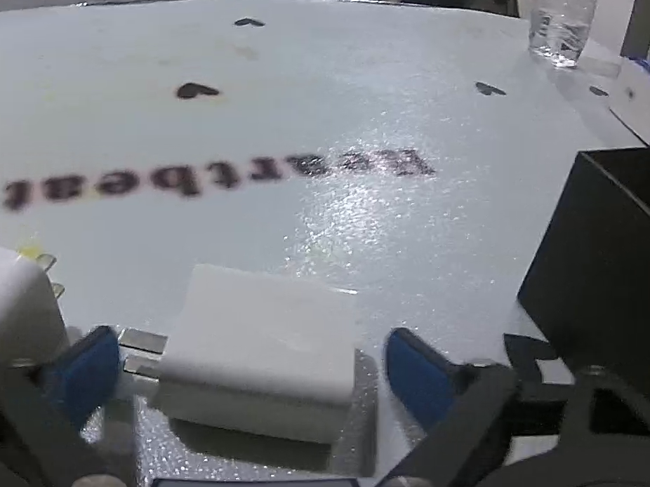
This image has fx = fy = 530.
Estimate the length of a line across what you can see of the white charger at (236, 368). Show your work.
True span ≈ 4.6 cm
Edges: (227, 428), (251, 273)
Apparent span = √((251 - 227)² + (428 - 273)²) = 157 px
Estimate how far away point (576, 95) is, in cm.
40.6
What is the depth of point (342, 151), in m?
0.28
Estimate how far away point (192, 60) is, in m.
0.38
